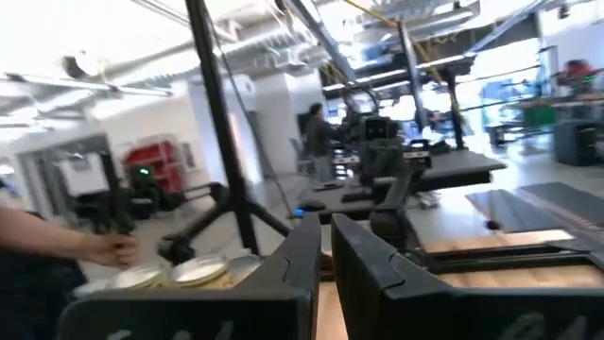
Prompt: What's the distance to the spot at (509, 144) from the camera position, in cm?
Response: About 551.4 centimeters.

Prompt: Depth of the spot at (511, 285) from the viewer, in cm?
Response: About 61.6 centimeters.

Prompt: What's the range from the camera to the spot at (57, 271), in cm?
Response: About 110.1 centimeters.

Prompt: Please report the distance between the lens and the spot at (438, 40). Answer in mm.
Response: About 5418 millimeters.

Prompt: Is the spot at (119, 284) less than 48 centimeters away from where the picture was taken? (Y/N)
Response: Y.

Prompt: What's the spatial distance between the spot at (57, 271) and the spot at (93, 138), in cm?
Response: About 401.7 centimeters.

